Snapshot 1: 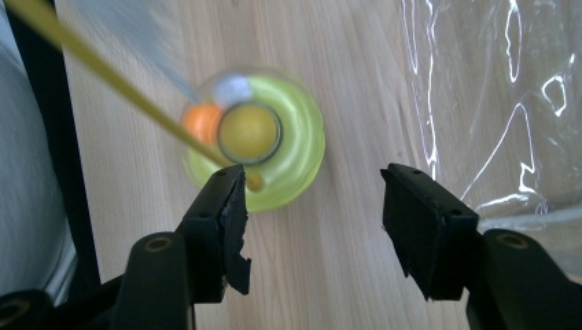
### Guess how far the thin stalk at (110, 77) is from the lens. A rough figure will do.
0.21 m.

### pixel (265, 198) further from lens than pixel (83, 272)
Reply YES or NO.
NO.

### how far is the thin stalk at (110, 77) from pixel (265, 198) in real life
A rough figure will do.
0.14 m.

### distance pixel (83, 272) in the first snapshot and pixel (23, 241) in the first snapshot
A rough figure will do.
0.05 m.

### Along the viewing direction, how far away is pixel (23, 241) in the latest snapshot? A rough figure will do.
0.22 m.

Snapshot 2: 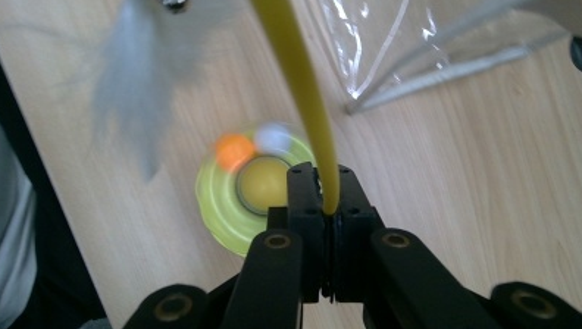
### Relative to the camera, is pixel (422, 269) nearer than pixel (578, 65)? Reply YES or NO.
YES.

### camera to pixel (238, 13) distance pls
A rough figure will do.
0.27 m.

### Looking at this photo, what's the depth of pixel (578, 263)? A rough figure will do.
0.33 m.

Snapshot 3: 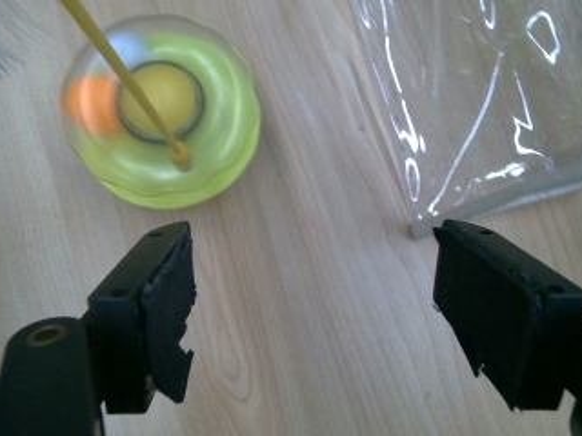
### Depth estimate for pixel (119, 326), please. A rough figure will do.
0.07 m.

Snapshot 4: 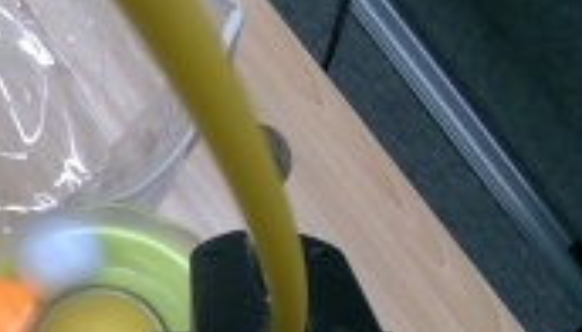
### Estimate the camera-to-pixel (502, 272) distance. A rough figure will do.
1.39 m.

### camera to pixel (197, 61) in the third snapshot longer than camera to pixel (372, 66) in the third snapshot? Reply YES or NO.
NO.

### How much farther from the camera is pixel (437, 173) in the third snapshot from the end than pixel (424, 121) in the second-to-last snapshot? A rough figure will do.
0.04 m.

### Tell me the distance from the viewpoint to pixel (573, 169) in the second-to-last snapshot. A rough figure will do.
0.27 m.

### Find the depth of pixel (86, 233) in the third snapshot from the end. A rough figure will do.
0.25 m.

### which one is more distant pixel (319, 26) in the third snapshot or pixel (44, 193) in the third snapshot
Pixel (319, 26) in the third snapshot.

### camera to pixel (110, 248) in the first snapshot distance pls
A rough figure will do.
0.21 m.

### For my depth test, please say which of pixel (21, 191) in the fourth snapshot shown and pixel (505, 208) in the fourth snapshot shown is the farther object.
Pixel (505, 208) in the fourth snapshot shown.

